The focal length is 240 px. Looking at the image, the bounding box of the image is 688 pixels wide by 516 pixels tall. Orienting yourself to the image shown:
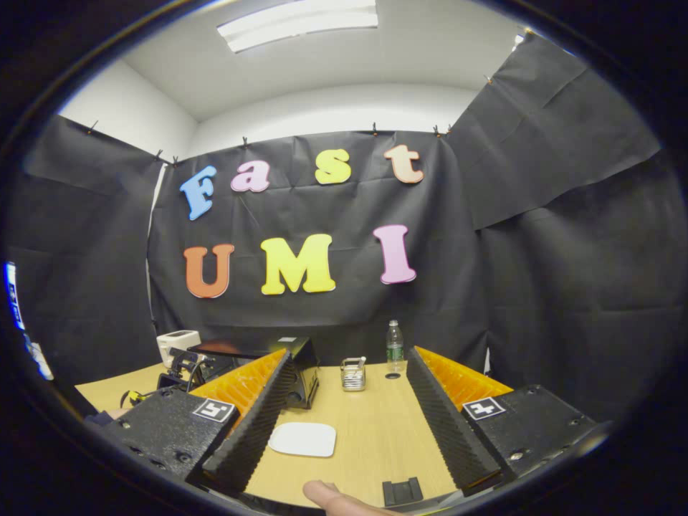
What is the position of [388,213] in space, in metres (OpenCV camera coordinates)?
(0.221, -0.253, 1.105)

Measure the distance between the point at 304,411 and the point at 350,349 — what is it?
0.503 metres

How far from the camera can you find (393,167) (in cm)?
114.5

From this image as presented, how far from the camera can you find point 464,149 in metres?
0.978

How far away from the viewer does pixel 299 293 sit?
3.454ft

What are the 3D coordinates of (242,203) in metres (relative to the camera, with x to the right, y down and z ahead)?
(-0.562, -0.343, 1.155)

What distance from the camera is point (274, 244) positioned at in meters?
1.116

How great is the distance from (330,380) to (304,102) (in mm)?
2122

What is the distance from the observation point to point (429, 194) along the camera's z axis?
41.63 inches

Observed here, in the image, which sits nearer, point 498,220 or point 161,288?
point 498,220

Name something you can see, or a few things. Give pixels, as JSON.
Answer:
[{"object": "clear plastic bottle", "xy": [394, 346]}, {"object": "fluorescent light panel", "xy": [299, 21]}]

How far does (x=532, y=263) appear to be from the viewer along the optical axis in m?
0.643

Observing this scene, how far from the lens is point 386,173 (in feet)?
3.766

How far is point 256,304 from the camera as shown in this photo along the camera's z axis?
1026mm

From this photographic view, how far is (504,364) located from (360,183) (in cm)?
125.0

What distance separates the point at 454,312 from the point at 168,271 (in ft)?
5.079

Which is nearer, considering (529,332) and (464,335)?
(529,332)
